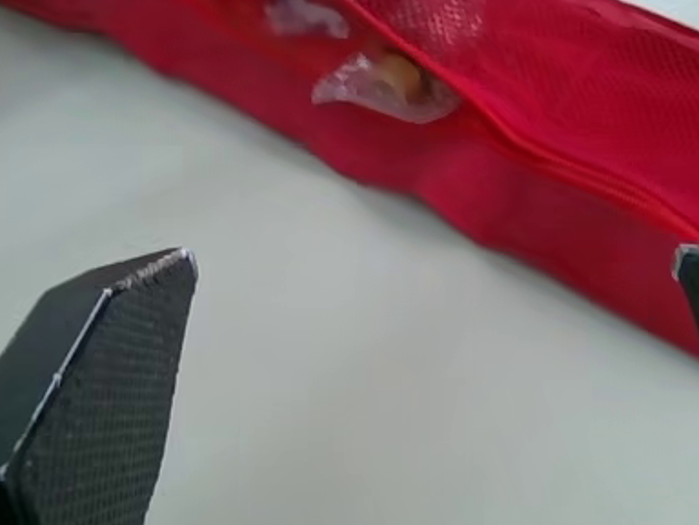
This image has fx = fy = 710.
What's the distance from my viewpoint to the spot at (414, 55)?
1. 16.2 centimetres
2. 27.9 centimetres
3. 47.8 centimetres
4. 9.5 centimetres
2
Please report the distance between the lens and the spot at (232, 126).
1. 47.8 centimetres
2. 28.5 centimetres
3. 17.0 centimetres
2
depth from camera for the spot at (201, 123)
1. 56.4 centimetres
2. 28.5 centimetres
2
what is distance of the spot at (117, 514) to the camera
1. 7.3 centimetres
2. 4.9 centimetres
1
